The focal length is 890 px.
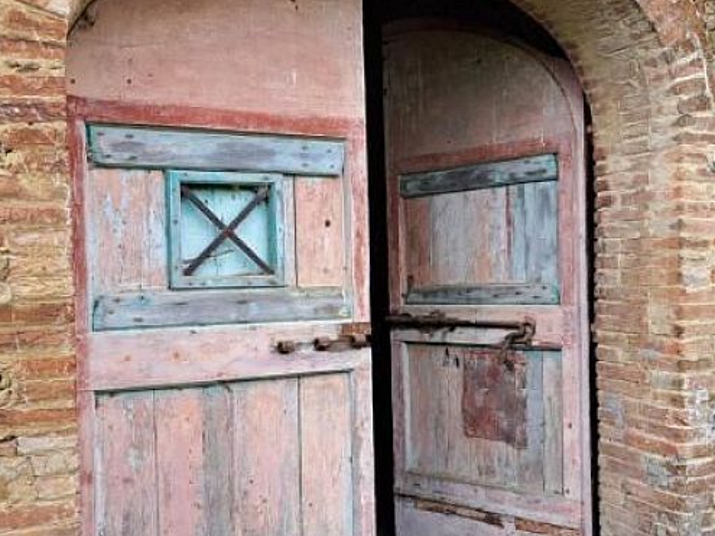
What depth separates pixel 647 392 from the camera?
3.51 meters

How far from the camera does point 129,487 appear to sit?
9.36ft

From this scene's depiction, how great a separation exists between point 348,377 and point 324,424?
192 millimetres

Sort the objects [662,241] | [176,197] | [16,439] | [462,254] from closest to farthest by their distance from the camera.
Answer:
[16,439] → [176,197] → [662,241] → [462,254]

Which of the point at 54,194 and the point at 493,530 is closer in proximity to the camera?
the point at 54,194

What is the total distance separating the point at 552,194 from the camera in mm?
3794

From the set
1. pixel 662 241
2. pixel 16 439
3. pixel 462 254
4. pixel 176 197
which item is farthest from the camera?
pixel 462 254

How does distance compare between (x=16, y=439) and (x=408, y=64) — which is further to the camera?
(x=408, y=64)

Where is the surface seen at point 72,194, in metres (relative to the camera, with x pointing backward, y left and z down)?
(-2.75, 0.88, -0.23)

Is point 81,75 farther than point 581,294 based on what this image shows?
No

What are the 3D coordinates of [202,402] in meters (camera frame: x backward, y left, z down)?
(-2.98, 0.52, 0.45)

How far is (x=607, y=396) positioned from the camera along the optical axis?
12.1 feet

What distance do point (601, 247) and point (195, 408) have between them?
5.94 feet

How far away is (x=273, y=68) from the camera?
123 inches

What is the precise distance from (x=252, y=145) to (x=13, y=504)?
4.54 ft

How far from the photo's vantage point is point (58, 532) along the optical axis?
2420 millimetres

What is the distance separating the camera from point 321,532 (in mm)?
3195

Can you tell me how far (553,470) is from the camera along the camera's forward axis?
382cm

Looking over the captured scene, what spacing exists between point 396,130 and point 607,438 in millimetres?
1761

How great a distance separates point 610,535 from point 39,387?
2434mm

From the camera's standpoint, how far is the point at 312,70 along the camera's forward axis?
320 centimetres

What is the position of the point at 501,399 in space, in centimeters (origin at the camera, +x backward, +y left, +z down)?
(-399, -65, 59)

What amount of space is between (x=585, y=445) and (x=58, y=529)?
2.21m
